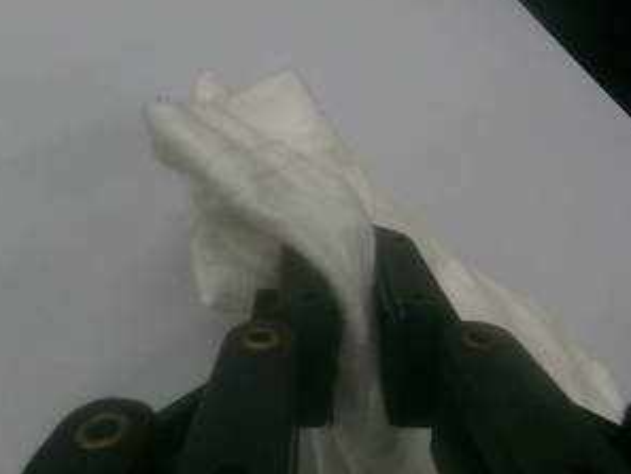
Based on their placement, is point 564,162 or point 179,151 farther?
point 564,162

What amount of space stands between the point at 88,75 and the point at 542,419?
0.195m

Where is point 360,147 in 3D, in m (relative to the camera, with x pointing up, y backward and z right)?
(0.043, -0.221, 0.021)

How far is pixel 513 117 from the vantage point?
28.1 centimetres

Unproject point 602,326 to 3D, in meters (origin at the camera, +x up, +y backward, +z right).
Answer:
(-0.044, -0.229, 0.140)

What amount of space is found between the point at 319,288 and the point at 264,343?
0.018 meters

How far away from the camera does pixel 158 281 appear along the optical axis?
0.157 metres

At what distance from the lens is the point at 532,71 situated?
0.315 meters

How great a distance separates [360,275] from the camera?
0.295 ft

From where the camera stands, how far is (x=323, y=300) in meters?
0.083

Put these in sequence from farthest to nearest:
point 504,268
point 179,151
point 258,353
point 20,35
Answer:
point 504,268 → point 20,35 → point 179,151 → point 258,353

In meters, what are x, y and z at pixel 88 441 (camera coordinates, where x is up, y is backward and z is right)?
(-0.025, -0.055, -0.028)

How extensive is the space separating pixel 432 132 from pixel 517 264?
3.14 inches

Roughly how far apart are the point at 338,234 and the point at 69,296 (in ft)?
0.328

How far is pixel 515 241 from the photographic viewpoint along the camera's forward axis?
0.233m

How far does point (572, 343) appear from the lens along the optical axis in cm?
21.0

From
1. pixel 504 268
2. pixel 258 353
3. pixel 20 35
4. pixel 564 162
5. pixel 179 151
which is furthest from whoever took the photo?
pixel 564 162

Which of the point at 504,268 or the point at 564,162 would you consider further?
the point at 564,162

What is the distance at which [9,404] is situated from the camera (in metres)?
0.126

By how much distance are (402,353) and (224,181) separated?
0.045m

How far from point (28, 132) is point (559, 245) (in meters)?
0.249

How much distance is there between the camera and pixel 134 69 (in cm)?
19.2

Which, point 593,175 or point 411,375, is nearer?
point 411,375
